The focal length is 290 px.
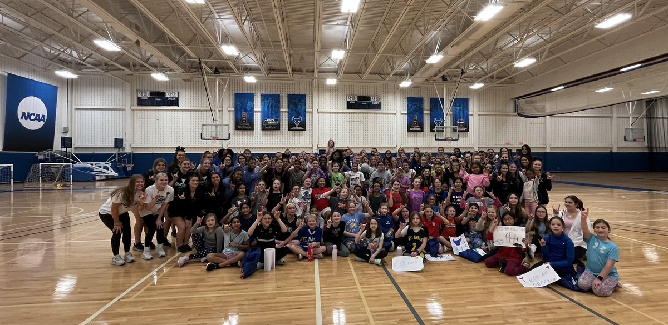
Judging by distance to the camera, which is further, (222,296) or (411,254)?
(411,254)

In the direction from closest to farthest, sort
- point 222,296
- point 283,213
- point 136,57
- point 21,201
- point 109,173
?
1. point 222,296
2. point 283,213
3. point 21,201
4. point 136,57
5. point 109,173

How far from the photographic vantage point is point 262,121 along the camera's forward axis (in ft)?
63.6

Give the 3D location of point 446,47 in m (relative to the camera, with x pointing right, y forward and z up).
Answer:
(5.06, 12.95, 5.17)

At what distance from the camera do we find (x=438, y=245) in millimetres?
5367

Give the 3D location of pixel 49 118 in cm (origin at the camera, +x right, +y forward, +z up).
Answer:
(-1702, 1728, 263)

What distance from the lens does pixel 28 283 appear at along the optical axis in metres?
4.25

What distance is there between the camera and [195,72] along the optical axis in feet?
59.4

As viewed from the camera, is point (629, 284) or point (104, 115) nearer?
point (629, 284)

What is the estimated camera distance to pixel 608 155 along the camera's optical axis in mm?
23047

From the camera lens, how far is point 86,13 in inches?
472

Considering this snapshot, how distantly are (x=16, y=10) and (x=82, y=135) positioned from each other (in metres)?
10.6

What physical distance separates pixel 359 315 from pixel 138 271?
3677 mm

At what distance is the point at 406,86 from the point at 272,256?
17543 mm

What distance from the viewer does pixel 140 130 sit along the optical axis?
19.1m

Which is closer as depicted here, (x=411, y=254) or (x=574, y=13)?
(x=411, y=254)

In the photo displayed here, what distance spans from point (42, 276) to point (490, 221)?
747 cm

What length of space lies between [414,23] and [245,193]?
10.6 m

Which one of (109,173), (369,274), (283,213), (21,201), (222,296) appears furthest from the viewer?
(109,173)

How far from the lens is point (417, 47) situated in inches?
510

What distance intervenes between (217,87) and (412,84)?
1274 centimetres

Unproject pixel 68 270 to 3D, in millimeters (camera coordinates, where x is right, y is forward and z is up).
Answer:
(-4335, 4707, -1770)

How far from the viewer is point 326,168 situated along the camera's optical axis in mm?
7266
